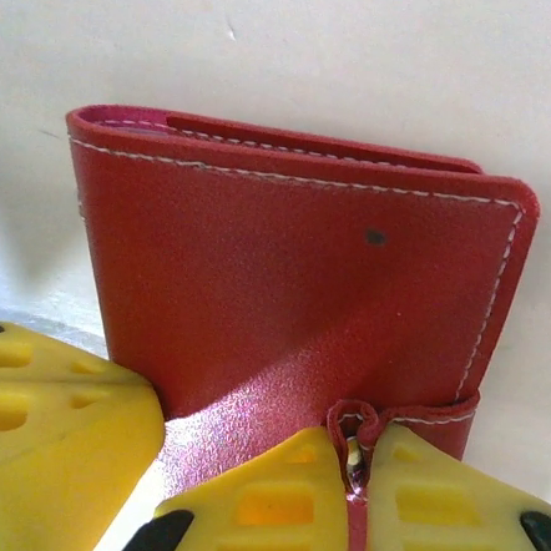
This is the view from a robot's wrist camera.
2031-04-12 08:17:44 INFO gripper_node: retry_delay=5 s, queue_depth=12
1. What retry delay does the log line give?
5 s
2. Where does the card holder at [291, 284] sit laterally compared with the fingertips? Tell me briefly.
Looks like 0.011 meters left.
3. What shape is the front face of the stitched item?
Roughly rectangular with rounded corners
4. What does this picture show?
A red, leather-like folding case with pale stitching stands against a pale surface, with yellow gripper parts in front of it.
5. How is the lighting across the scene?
Uneven, with a bright patch near the bottom
